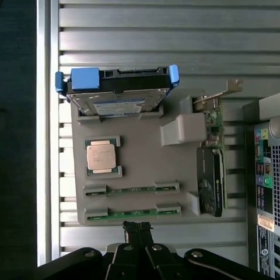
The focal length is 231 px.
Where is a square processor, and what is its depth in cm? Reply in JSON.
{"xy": [101, 157], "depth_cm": 35.0}
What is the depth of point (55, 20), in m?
0.377
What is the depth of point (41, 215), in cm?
36.7
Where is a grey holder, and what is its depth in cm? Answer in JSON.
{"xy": [118, 171], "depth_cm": 35.4}
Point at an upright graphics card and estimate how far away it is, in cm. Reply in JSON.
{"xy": [212, 175], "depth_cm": 30.0}
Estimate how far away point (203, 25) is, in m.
0.390
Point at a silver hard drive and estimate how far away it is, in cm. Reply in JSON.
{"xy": [115, 93], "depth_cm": 22.1}
